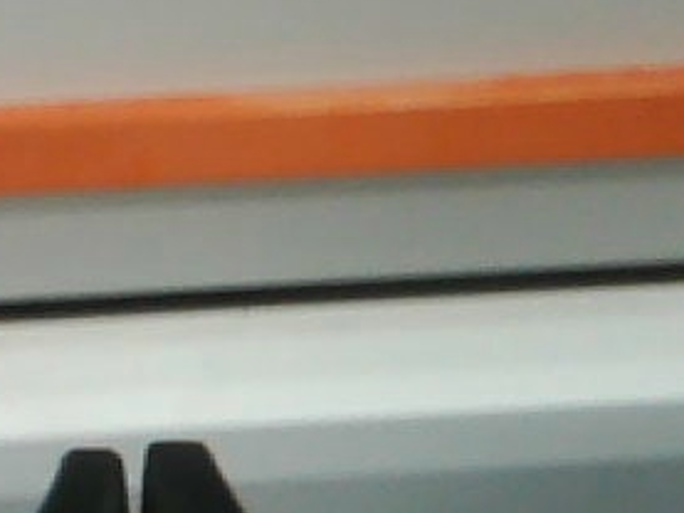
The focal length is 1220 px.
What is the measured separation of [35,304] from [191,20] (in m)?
0.10

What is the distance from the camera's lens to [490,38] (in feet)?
1.25

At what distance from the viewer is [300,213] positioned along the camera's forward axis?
378mm

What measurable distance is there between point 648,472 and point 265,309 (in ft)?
0.40

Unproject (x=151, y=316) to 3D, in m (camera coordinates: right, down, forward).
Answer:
(-0.060, 0.020, 0.384)

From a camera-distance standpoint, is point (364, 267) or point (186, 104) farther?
point (364, 267)

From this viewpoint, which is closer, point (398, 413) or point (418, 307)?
point (398, 413)

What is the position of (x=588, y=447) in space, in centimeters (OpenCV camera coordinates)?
(6.9, 5.5, 36.9)

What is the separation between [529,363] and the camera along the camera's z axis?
0.37 meters

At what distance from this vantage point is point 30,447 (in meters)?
0.33

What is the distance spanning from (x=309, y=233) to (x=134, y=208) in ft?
0.18

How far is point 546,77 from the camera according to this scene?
1.267ft

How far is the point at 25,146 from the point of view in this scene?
34.0 cm

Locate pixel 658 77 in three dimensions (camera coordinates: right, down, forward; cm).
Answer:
(9.3, -5.4, 38.6)

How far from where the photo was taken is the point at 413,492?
365mm

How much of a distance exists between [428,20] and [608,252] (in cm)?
9.7

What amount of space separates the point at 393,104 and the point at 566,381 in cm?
9.4

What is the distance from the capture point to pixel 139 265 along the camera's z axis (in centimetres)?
37.5

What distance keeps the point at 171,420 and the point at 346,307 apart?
0.08 m

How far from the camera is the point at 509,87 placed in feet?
1.23
